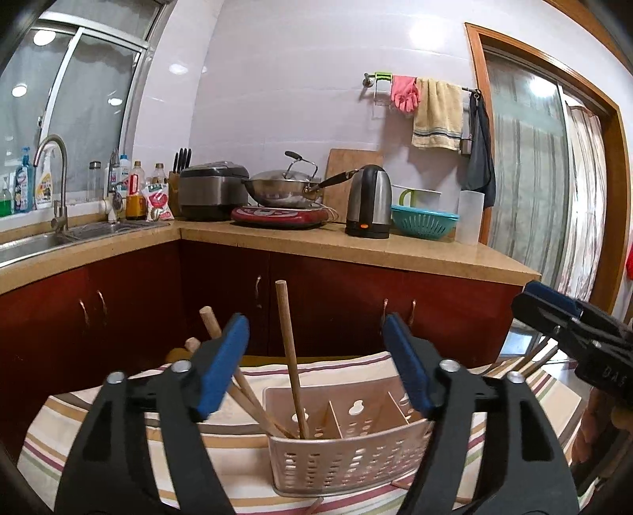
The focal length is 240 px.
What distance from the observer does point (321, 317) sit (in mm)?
651

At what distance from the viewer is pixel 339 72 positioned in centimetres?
99.2

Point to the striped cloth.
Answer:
(56, 435)

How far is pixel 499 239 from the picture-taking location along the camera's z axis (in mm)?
1155

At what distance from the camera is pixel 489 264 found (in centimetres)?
52.0

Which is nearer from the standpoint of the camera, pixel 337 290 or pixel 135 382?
pixel 135 382

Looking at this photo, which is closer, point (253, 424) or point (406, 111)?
point (253, 424)

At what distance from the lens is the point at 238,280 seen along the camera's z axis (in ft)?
2.330

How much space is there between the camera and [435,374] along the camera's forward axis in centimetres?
7.2

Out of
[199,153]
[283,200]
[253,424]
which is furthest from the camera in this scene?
[199,153]

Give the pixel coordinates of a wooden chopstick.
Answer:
(290, 356)

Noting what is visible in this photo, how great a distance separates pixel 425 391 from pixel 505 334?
71.3cm

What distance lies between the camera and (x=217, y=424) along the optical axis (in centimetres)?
26.6

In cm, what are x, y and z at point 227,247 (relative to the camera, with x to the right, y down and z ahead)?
(-26.9, -2.7, 69.8)

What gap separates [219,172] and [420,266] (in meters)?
0.765

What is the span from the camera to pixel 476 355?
0.562 m

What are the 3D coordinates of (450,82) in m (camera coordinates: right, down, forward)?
(0.658, -0.858, 0.849)

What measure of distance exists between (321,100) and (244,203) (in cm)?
65.6

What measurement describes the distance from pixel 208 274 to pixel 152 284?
0.635ft

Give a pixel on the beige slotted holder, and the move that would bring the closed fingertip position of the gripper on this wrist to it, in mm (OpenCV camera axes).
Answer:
(348, 463), offset (27, 145, 23)
